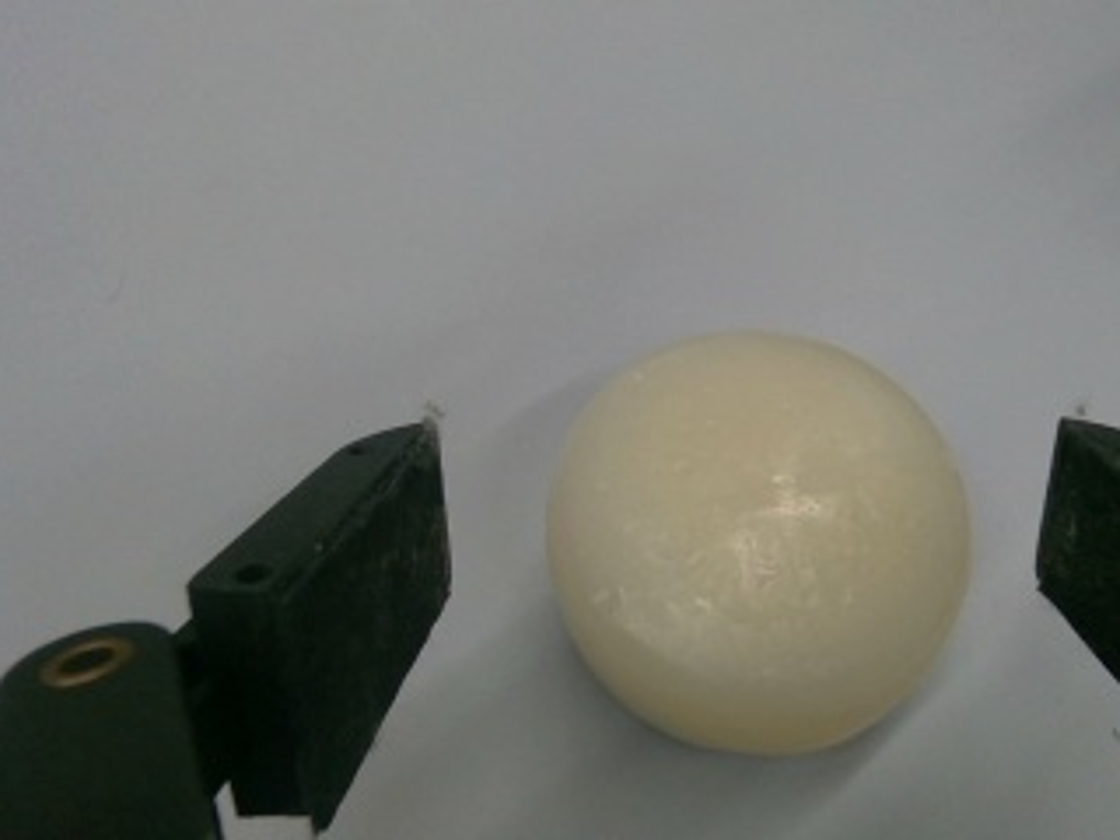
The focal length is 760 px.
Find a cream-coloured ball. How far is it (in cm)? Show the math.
Pixel: (757, 540)
Edges: (547, 544), (971, 544)
Size in pixels = 971 - 547 = 424 px
True size ≈ 6.4 cm
Depth = focal length * true size / size in pixels = 760 * 6.4 / 424 = 11.5 cm
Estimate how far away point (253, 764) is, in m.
0.067
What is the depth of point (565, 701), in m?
0.129
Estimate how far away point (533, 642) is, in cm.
13.3
